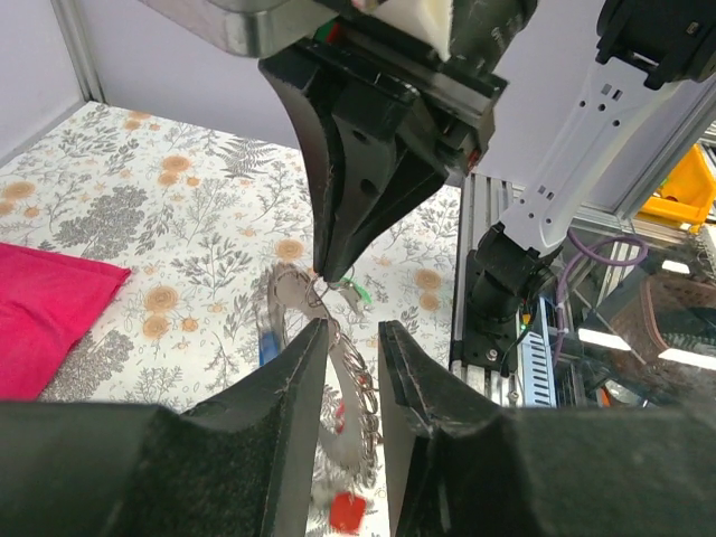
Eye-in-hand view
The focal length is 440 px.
Q1. What's the z-distance of the point at 397,275 from the camera?
(1) 250 millimetres (2) 395 millimetres (3) 984 millimetres (4) 623 millimetres
A1. 4

Q2. What's the straight distance from the point at 397,275 over to the point at 310,344?
(1) 911 millimetres (2) 513 millimetres
A2. 2

Q3. In terms of distance from the camera, does the point at 563,401 exceed the point at 282,520?
(1) No (2) Yes
A3. 2

Q4. Determine the distance from the point at 209,303 to the point at 282,520.
(1) 1528 millimetres (2) 2656 millimetres (3) 879 millimetres (4) 505 millimetres
A4. 4

